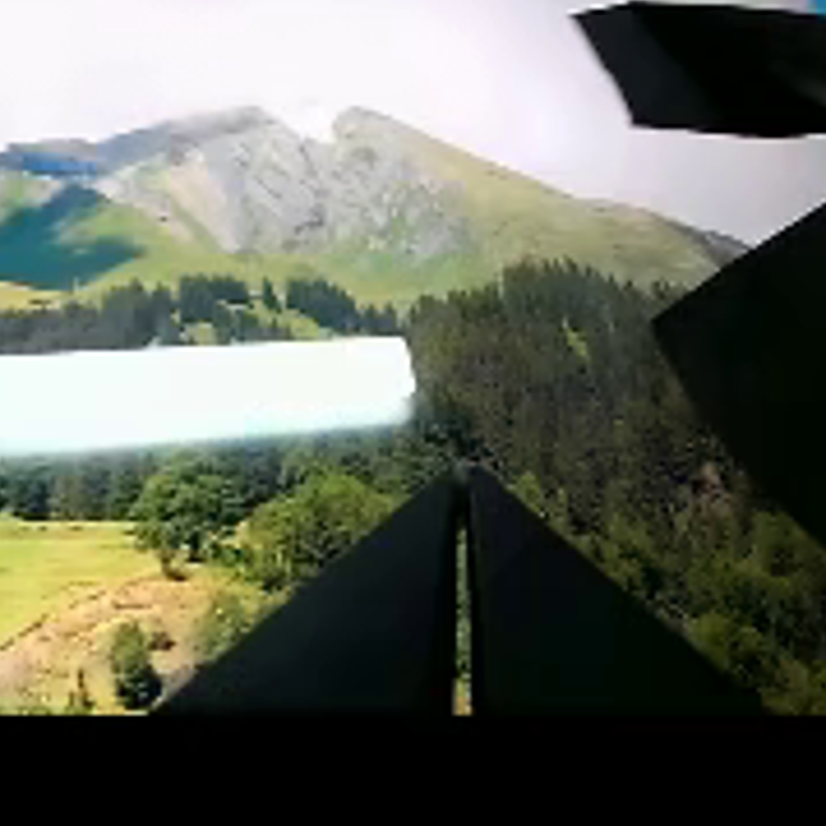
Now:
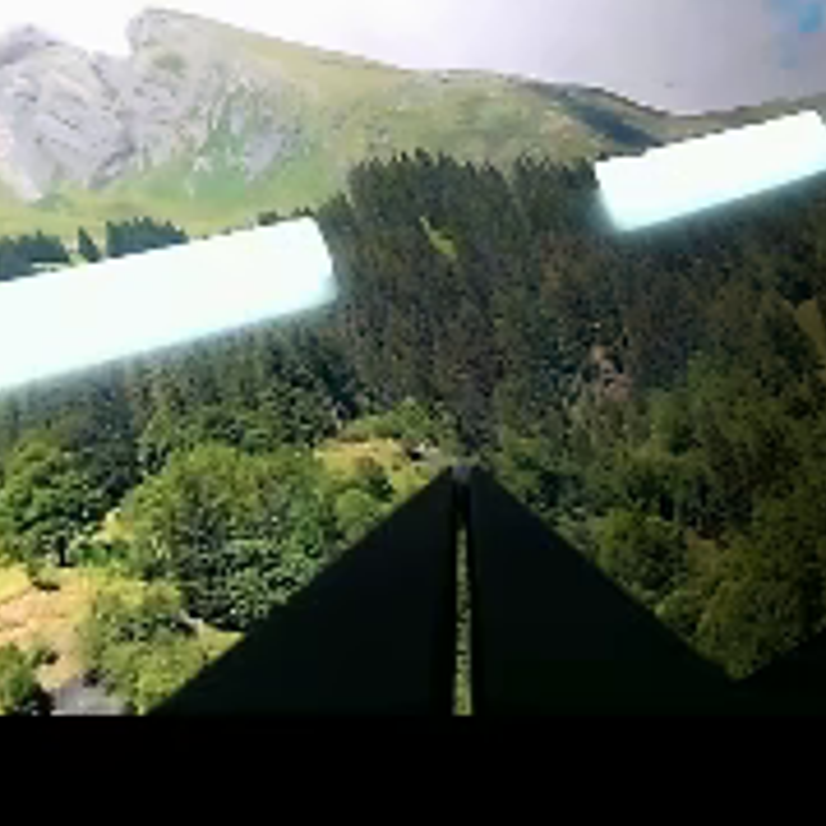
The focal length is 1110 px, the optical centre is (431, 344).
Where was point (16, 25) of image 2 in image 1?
[243, 105]
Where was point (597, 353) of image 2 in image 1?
[708, 468]
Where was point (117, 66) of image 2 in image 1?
[321, 151]
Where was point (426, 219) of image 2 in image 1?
[567, 320]
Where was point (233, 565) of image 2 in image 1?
hidden
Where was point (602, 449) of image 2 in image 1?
[703, 557]
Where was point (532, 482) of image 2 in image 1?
[635, 572]
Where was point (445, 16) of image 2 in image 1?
[605, 151]
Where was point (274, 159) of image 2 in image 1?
[439, 250]
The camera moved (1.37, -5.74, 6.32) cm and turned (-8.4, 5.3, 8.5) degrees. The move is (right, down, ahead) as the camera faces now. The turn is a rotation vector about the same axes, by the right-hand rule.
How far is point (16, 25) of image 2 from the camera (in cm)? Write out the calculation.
Match in image 1: (243, 105)
Lens distortion: small
With the camera's turn undone = (243, 105) rotated by (8.4, -5.3, -8.5) degrees = (77, -38)
Parallax in y = -38 - 25 = -63 px
Pixels from centre = -38 - 344 = -382 px
Depth = (focal length × move down - pixels from centre × move ahead) / parallax = (1110 × (-5.74) - (-382) × 6.32) / (-63) = (-6371.4 - (-2414.24)) / (-63) = -3957.16 / (-63) = 62.8 cm
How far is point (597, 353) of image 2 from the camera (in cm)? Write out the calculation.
Match in image 1: (708, 468)
Lens distortion: small
With the camera's turn undone = (708, 468) rotated by (8.4, -5.3, -8.5) degrees = (604, 271)
Parallax in y = 271 - 353 = -82 px
Pixels from centre = 271 - 344 = -73 px
Depth = (focal length × move down - pixels from centre × move ahead) / parallax = (1110 × (-5.74) - (-73) × 6.32) / (-82) = (-6371.4 - (-461.36)) / (-82) = -5910.04 / (-82) = 72.1 cm
